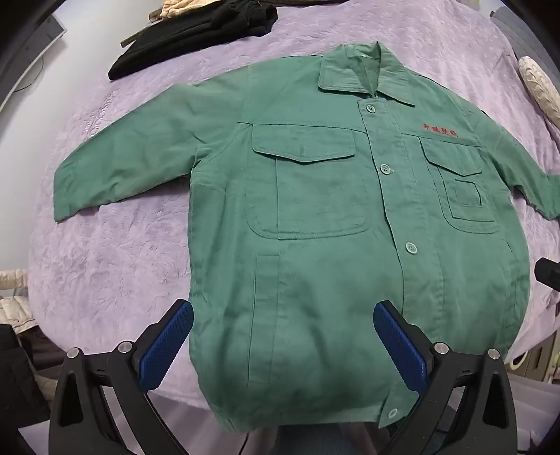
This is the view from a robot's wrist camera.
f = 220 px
Input: Report the depth value at the spot at (374, 380). Give it in cm.
Output: 17.4
Input: How far away does the spot at (295, 334) sit from the point where this was shot, in cm?
Output: 19.1
Input: depth of the spot at (276, 69)
Give it in cm.
Output: 29.1
Input: Let me know whether the spot at (288, 64) is farther from the camera than 20 cm. Yes or no?
Output: Yes.
Input: Compared with the spot at (242, 350), is the spot at (234, 176) farther from the camera? Yes or no?
Output: Yes.
